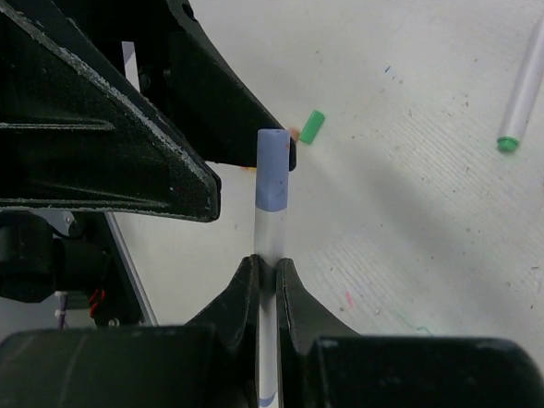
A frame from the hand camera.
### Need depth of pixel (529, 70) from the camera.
9.5in.

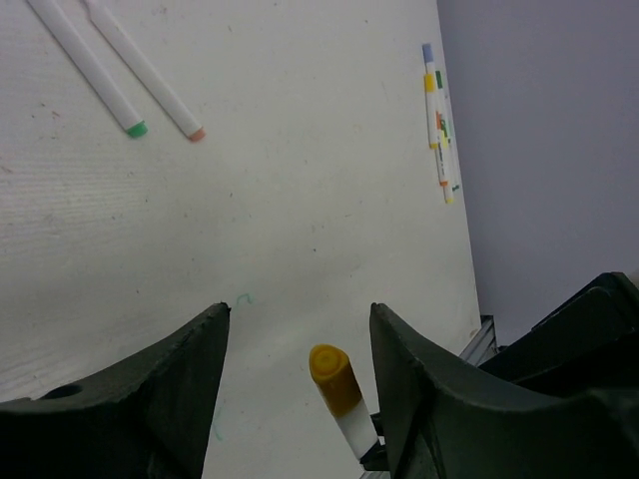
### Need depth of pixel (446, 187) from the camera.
25.8in.

